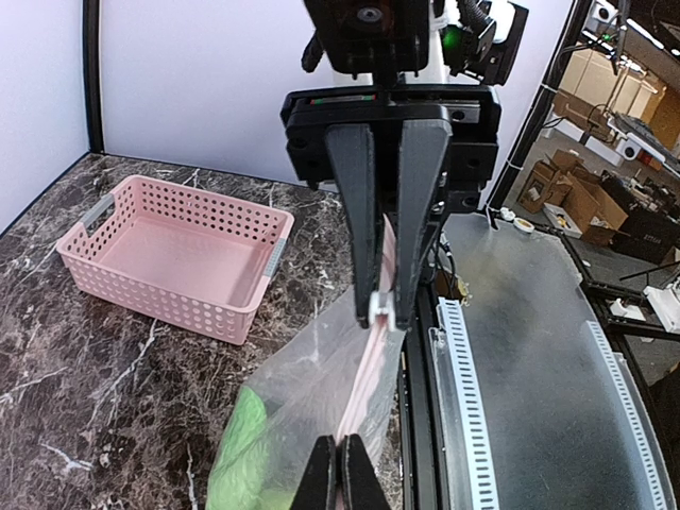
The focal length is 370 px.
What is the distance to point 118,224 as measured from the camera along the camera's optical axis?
1.725 feet

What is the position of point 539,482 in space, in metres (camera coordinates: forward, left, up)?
(0.365, -0.277, -0.301)

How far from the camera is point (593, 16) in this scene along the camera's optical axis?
19.90 inches

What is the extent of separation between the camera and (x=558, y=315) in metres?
0.632

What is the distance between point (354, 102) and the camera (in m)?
0.149

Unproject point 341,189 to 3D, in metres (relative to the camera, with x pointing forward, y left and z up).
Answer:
(0.140, -0.004, 0.026)

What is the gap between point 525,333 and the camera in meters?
0.575

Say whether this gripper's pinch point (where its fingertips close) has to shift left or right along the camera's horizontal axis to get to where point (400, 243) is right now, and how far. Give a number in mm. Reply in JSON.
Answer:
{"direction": "right", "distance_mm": 23}

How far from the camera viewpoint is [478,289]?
0.636 meters

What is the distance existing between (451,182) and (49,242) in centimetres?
62.9

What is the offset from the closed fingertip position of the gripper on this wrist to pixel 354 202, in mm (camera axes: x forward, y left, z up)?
(45, -6, 75)

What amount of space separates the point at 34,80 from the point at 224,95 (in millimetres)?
414

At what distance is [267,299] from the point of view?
522 millimetres

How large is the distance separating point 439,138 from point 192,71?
0.730m

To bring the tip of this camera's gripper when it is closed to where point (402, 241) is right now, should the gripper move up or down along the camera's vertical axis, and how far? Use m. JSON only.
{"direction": "up", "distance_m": 0.059}

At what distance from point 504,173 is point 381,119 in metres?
0.771

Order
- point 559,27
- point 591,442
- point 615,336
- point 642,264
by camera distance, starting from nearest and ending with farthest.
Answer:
point 591,442, point 559,27, point 615,336, point 642,264

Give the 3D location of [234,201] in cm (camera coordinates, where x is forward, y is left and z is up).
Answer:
(54.6, 14.9, 8.5)

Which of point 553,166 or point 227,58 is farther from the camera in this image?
point 553,166

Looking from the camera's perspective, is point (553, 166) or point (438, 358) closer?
point (438, 358)

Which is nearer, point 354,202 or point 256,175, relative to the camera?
point 354,202

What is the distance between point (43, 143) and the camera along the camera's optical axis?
572 millimetres

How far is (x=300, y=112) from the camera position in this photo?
153 mm

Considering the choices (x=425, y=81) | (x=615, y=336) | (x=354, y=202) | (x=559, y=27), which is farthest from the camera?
(x=615, y=336)

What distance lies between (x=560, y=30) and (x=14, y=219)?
3.848 ft

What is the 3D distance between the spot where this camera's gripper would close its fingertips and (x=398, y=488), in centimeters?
33.6

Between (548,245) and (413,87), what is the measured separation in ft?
2.823
